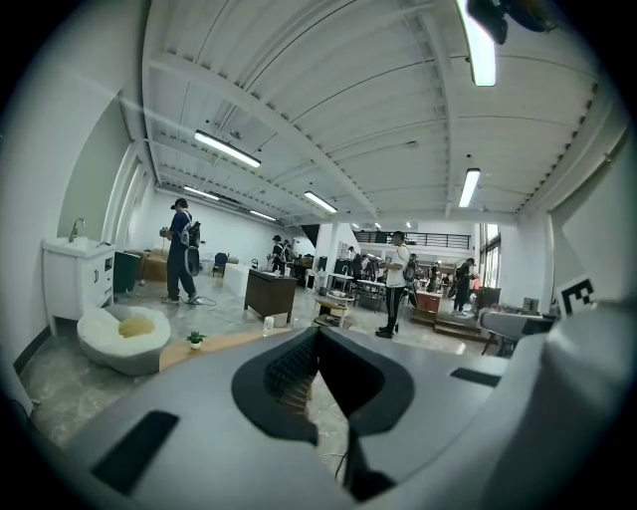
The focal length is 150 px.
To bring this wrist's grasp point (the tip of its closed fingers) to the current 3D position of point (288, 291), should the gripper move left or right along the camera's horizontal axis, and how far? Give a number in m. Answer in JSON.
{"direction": "left", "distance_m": 0.466}

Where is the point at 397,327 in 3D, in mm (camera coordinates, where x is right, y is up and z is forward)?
(1428, -1322, 2333)

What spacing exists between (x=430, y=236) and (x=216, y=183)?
7273 millimetres

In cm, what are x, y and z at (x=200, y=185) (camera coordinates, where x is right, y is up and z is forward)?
(-349.0, 202.3, 354.8)

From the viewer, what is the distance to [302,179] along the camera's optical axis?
127.52 inches

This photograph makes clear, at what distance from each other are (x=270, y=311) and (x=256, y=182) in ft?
10.19

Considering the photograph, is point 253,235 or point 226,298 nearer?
point 226,298

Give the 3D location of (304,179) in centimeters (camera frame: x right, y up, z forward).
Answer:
(-32.0, 171.5, 325.0)

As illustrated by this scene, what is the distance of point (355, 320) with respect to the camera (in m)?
2.95

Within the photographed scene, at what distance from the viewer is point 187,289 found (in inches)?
78.88

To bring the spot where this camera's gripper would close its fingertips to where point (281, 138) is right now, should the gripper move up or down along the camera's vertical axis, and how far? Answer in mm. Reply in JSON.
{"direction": "up", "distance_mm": 1885}

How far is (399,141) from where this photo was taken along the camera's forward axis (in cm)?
163.8

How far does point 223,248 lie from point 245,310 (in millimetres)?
3162

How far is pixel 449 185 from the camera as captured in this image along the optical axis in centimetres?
195.2

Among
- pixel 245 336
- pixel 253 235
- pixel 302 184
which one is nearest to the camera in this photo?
pixel 245 336

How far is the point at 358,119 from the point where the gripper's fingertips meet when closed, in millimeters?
2247

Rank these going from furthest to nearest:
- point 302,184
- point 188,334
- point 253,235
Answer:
point 253,235 > point 302,184 > point 188,334

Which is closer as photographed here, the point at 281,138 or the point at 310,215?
the point at 281,138

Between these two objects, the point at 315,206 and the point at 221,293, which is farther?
the point at 315,206

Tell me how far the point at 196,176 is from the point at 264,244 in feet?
10.22

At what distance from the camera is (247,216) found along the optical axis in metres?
4.96

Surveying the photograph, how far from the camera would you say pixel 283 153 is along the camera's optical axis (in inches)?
93.97

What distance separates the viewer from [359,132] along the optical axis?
1.68 metres

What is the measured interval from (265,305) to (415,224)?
5324 millimetres

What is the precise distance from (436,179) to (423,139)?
3.392 ft

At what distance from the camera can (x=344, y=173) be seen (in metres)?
2.75

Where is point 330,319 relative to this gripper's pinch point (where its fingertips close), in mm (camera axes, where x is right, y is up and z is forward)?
(146, -721, 1561)
